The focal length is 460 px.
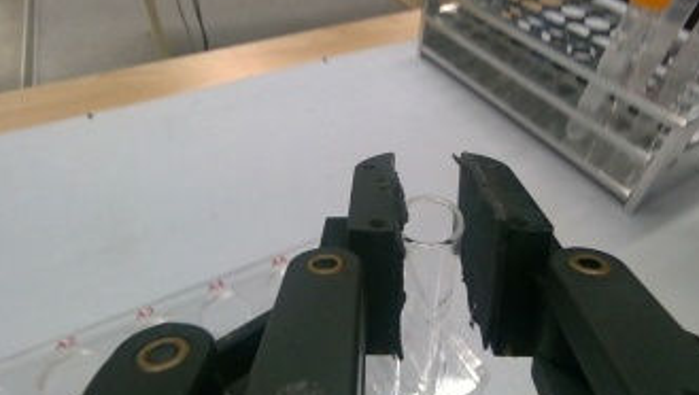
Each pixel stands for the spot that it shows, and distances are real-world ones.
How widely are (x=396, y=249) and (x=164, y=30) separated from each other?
1731 millimetres

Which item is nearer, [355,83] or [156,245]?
[156,245]

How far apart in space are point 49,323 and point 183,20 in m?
1.54

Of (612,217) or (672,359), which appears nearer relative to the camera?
(672,359)

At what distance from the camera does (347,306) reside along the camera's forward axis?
63mm

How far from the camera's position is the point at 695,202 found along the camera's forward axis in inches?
11.76

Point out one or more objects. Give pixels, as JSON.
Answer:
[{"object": "uncapped clear tube", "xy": [432, 251]}]

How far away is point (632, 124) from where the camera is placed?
0.905 feet

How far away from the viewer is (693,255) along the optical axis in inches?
10.51

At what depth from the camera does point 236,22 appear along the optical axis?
2.03 meters

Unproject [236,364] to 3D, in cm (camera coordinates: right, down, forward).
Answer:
(-1.6, 2.5, 7.0)

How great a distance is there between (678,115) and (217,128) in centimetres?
30.5

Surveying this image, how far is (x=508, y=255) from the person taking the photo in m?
0.08

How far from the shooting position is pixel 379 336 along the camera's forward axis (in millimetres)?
87

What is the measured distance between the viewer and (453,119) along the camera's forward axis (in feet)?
1.20

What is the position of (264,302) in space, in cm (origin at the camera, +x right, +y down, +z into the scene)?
(-3.0, 3.7, 16.8)

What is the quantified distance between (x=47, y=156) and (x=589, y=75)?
0.37m

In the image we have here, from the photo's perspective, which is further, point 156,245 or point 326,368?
point 156,245
